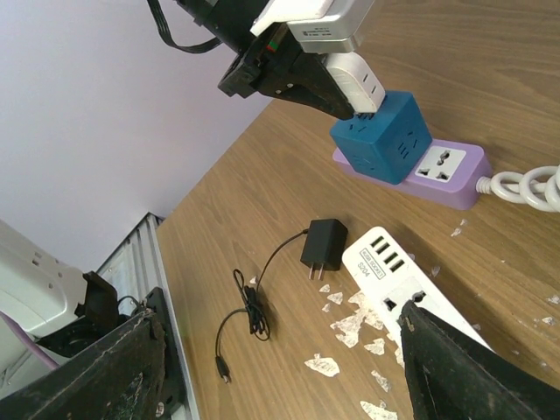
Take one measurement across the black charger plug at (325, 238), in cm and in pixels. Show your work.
True span ≈ 5.4 cm
Endpoints: (318, 269), (330, 218)
Span in the image = sqrt((330 - 318)^2 + (269 - 218)^2) = 52 px
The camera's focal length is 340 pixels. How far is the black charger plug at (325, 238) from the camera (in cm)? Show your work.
Depth = focal length * true span / span in the image = 340 * 5.4 / 52 = 35.3 cm
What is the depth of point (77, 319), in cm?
35.7
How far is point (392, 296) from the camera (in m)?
0.271
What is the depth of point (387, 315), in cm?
26.6
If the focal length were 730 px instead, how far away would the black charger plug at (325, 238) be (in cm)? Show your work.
Depth = focal length * true span / span in the image = 730 * 5.4 / 52 = 75.8 cm
